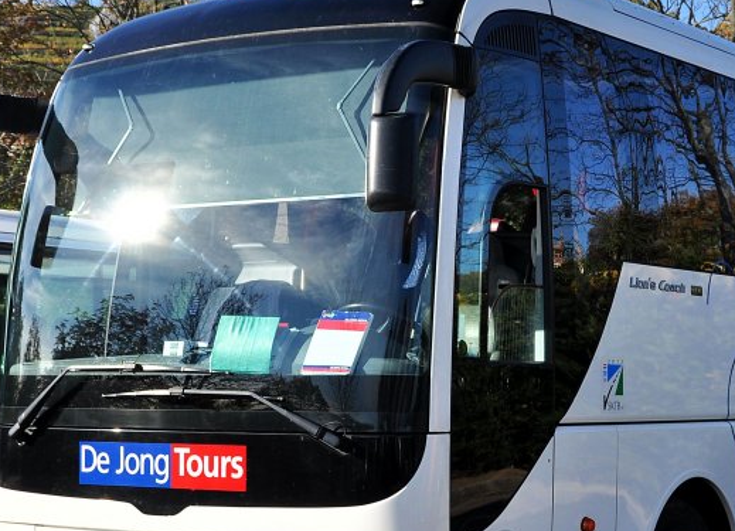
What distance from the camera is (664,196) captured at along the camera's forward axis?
7813 millimetres

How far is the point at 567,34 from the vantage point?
7.21 metres

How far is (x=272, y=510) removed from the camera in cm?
607

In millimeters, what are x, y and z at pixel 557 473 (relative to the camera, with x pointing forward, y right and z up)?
(6645, 853, -938)

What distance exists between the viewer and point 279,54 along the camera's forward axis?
21.9 feet

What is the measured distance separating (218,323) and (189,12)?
1.75 m

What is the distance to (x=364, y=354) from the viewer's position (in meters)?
5.98

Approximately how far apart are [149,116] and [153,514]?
183cm

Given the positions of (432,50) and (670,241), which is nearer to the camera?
(432,50)

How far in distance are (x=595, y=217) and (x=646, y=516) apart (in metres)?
1.50

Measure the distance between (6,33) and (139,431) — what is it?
23.6 meters

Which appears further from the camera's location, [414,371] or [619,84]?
[619,84]

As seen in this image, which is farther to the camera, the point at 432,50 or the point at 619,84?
the point at 619,84

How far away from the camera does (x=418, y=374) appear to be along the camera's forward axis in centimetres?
595

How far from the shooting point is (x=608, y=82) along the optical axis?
750 cm

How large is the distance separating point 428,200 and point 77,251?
5.70ft

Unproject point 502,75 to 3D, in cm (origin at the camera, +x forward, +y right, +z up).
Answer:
(669, 60, 85)

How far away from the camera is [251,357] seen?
20.3ft

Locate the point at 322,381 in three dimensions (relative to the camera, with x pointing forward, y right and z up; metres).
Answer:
(6.01, -0.18, -0.47)

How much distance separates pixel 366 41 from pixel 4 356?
7.37ft

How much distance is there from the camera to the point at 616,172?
7444 mm
